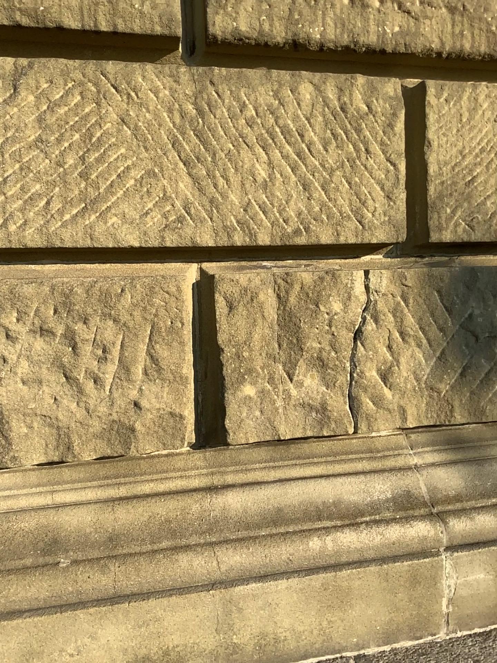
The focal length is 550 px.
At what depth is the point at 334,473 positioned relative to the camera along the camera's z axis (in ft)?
4.99

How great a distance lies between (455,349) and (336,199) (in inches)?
21.1

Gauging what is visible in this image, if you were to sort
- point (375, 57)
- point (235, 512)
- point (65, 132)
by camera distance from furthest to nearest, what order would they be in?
point (375, 57)
point (235, 512)
point (65, 132)

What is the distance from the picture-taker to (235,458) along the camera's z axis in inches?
59.2

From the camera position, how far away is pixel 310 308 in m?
1.44

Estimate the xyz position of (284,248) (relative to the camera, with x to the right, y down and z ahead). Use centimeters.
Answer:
(10, -21, 154)

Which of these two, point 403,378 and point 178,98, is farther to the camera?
point 403,378

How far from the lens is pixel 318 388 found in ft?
4.77

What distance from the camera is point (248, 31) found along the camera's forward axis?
1384 mm

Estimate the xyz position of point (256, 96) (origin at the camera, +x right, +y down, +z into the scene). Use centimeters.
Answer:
(2, -58, 139)

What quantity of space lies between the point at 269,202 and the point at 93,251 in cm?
47

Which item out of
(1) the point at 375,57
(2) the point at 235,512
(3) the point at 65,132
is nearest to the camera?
(3) the point at 65,132

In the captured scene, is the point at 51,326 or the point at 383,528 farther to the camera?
the point at 383,528

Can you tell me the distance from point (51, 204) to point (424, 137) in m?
1.01

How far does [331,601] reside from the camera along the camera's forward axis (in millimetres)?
1368

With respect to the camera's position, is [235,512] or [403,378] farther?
[403,378]

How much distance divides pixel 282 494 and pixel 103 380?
558mm

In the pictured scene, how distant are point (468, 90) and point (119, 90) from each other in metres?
0.95

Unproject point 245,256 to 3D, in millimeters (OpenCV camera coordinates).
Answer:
(-4, -187, 1518)

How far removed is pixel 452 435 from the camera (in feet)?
5.33

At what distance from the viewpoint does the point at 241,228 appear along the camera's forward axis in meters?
1.39

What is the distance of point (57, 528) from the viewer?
4.31ft

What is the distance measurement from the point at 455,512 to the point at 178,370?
83 cm
